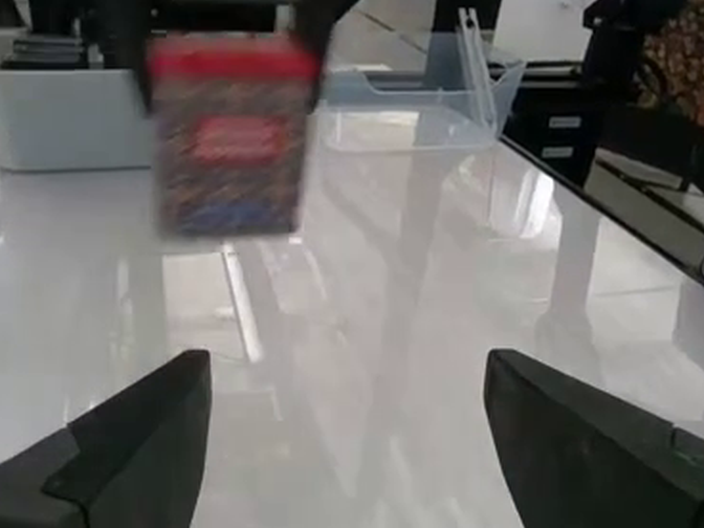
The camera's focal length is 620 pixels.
Estimate how much forward motion is left before the fingertips draw level with the red spice tin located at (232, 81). Measure in cm. Answer in JSON. Answer: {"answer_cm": 15.5}
What's the horizontal offset of the red spice tin from the tool tip in this view, in cm? Answer in JSON. Use signs: + is right. Answer: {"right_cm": -3.5}
